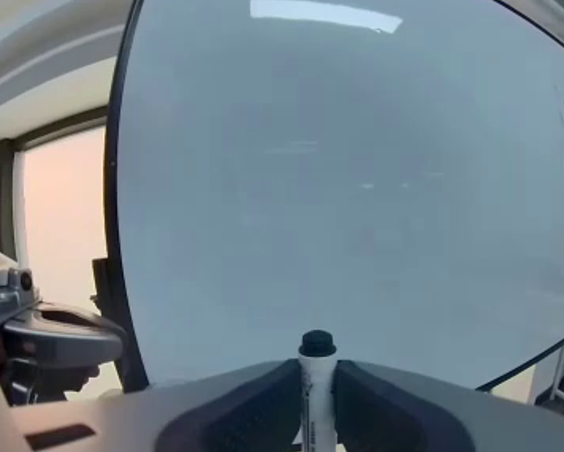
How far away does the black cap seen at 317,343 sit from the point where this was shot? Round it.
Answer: 10 cm
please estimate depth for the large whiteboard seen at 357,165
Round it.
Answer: 30 cm
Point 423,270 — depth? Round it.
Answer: 30 cm
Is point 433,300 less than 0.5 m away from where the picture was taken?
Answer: yes
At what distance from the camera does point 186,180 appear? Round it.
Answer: 29 cm
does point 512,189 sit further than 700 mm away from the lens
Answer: no
